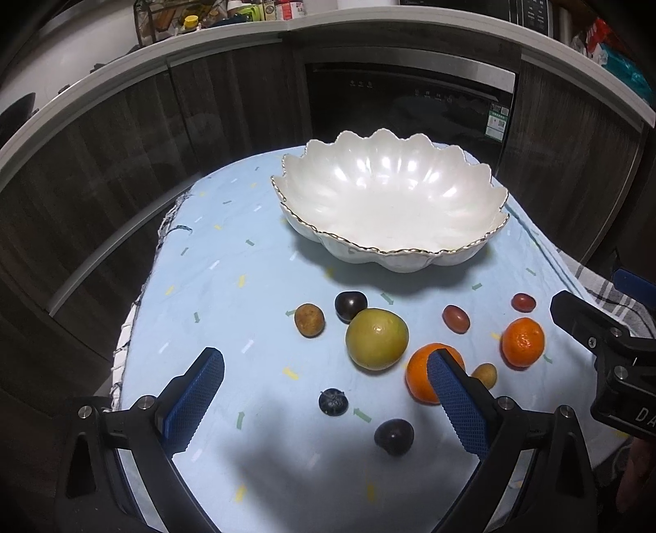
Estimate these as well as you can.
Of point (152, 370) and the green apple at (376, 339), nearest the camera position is the green apple at (376, 339).
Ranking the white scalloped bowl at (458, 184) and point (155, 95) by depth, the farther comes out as point (155, 95).
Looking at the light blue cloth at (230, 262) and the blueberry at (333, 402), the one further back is the light blue cloth.
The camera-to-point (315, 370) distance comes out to 20 centimeters.
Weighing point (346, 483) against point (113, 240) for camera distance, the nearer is point (346, 483).
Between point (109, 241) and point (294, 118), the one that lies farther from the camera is point (294, 118).
